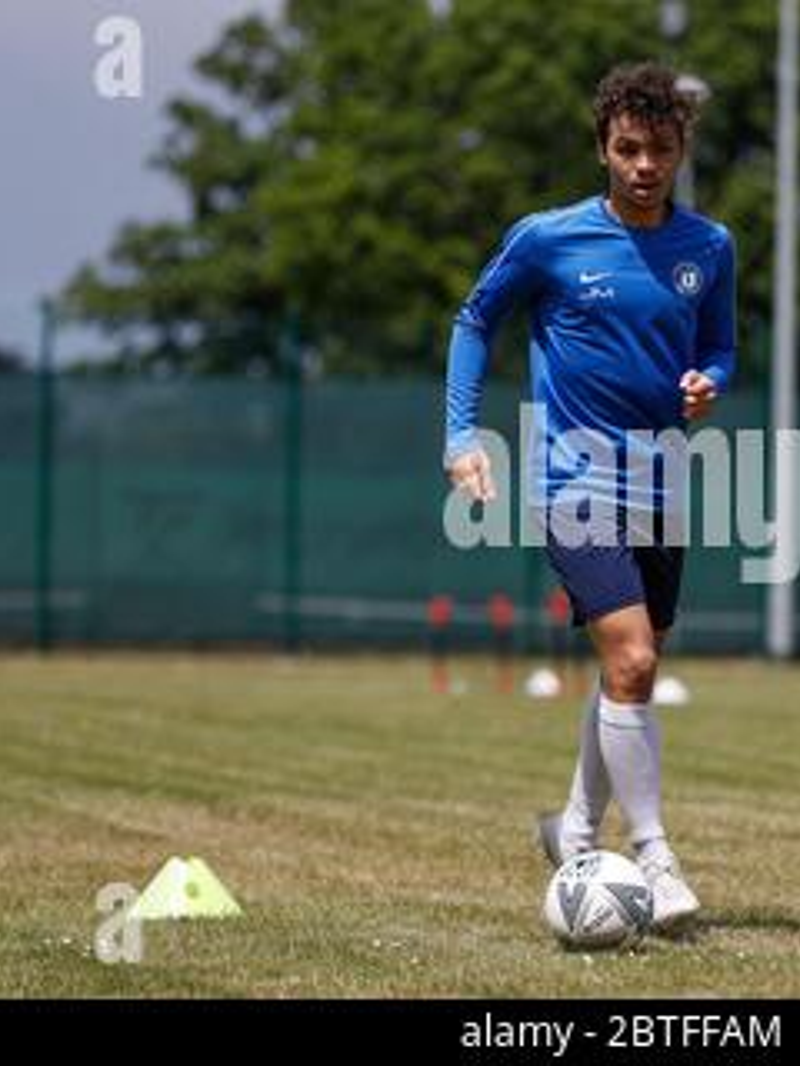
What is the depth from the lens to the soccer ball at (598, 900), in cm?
784.0
